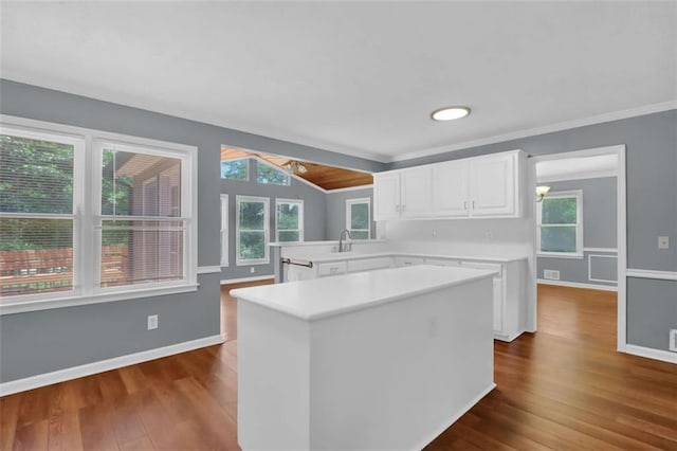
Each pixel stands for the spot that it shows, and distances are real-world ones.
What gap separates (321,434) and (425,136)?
3741 mm

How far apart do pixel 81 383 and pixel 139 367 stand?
419 mm

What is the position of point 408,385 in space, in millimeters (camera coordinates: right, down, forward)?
(377, 859, 1780)

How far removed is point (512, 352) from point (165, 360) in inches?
135

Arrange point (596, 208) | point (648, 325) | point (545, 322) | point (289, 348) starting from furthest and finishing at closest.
1. point (596, 208)
2. point (545, 322)
3. point (648, 325)
4. point (289, 348)

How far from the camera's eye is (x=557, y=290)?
666cm

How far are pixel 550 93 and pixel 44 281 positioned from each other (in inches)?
179

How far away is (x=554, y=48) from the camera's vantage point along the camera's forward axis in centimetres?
215

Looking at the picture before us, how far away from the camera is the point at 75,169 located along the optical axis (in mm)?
2861

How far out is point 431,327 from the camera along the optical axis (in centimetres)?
194

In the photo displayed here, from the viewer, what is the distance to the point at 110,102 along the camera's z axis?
2.99m

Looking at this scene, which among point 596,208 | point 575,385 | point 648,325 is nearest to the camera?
point 575,385

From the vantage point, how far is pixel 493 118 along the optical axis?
3553mm

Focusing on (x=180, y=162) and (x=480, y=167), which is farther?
(x=480, y=167)

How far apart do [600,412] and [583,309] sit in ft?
11.5

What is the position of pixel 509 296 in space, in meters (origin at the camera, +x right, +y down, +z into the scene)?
(1.93, 0.81, 3.75)

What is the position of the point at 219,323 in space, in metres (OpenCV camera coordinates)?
(-1.32, 1.09, 3.70)

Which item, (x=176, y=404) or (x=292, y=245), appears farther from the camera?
(x=292, y=245)

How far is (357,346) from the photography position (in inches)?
59.5

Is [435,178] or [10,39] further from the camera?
[435,178]

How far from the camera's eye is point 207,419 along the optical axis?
219 centimetres

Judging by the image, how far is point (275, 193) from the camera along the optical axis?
27.8 feet

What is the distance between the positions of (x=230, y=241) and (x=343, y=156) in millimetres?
4014
